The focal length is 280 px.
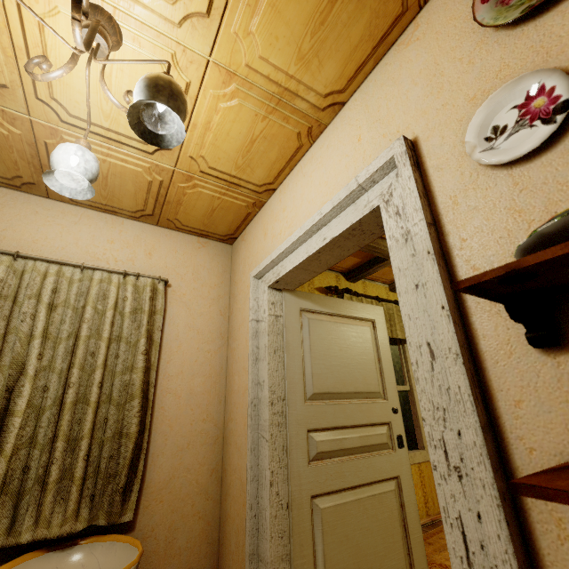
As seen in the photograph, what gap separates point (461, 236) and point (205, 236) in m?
2.47

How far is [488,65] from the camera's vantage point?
98cm

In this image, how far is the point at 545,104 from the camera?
2.64ft

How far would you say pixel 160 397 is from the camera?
7.45 feet

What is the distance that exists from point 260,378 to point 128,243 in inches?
67.3

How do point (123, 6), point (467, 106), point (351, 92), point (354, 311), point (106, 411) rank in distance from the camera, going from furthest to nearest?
point (354, 311), point (106, 411), point (351, 92), point (123, 6), point (467, 106)

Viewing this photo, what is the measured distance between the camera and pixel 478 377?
840 millimetres

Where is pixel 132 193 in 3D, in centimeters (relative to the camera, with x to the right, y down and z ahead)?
(-124, -75, 233)

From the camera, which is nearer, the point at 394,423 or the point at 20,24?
the point at 20,24

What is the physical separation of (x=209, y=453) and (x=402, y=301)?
207 centimetres

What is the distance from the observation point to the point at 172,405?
90.4 inches

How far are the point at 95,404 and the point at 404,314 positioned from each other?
6.86 ft

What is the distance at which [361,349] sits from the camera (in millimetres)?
2396

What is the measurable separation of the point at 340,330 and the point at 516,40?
187 centimetres

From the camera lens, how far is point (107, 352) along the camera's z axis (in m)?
2.10

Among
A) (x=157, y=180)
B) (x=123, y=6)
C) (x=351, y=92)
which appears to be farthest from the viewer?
(x=157, y=180)

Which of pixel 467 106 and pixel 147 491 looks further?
pixel 147 491

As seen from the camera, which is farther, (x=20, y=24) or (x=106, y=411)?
(x=106, y=411)

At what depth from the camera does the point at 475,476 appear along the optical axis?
753 millimetres

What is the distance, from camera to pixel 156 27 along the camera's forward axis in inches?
52.0

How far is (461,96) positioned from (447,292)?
2.43 feet

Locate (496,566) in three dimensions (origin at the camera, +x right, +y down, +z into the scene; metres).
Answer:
(0.51, 0.68, 0.68)

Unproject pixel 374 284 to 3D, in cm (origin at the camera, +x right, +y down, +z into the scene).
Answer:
(133, -1, 418)
